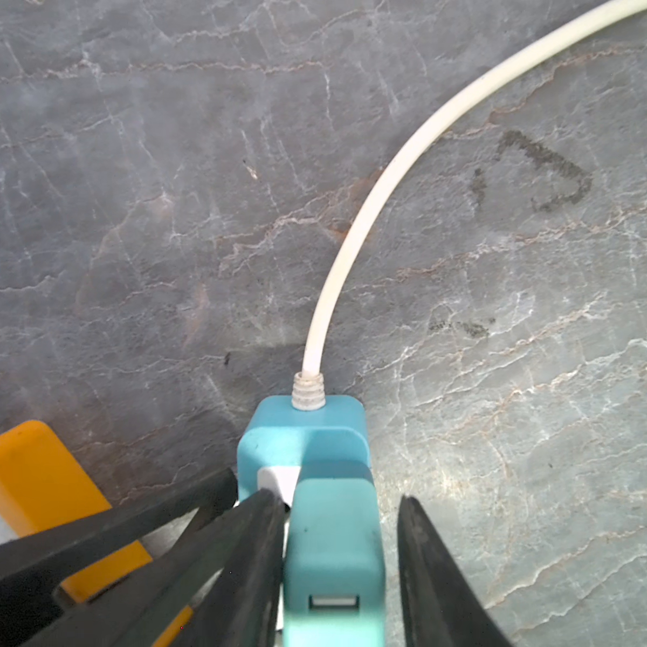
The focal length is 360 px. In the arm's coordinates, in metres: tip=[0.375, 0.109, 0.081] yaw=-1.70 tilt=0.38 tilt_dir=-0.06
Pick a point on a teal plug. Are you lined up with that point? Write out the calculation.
Teal plug: pixel (310, 448)
Spot straight below the gripper: (335, 515)
Error right in the picture ≈ -0.009 m
Error up in the picture ≈ 0.001 m
Picture right, in the arm's axes = (cos(yaw), sin(yaw)) = (cos(-1.70), sin(-1.70)) = (-0.129, -0.992)
Picture up, in the arm's axes = (-sin(yaw), cos(yaw)) = (0.992, -0.129)
Move = error right × picture right + error up × picture up = -0.009 × (-0.129, -0.992) + 0.001 × (0.992, -0.129) = (0.002, 0.009) m
Target = tip + move = (0.375, 0.109) + (0.002, 0.009) = (0.377, 0.118) m
Length of the move = √(0.002² + 0.009²) = 0.009 m
Lined up (within 0.02 m)? 0.009 < 0.02, so yes
